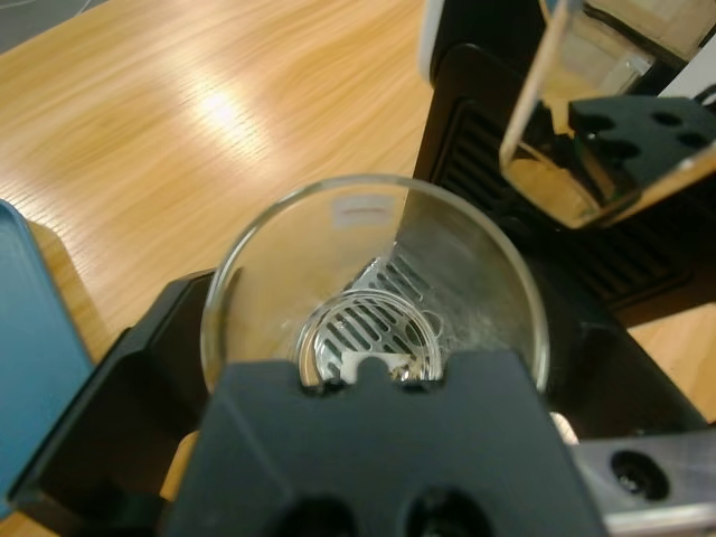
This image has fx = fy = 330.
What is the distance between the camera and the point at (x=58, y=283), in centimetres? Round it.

Approximately 18 centimetres.

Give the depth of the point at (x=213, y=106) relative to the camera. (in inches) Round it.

9 inches from the camera.

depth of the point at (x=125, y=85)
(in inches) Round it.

Somewhere near 9 inches.

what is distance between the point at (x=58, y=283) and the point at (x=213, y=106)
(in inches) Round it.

Somewhere around 6 inches.

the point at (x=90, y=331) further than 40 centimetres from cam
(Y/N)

N

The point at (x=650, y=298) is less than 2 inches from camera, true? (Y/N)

N

